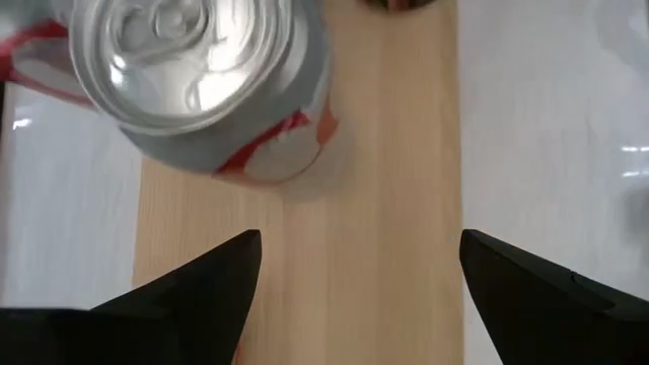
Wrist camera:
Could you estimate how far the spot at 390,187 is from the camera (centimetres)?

18.8 centimetres

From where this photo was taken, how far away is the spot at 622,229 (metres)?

0.305 metres

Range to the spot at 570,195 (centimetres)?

31.3 centimetres

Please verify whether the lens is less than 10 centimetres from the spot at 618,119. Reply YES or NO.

NO

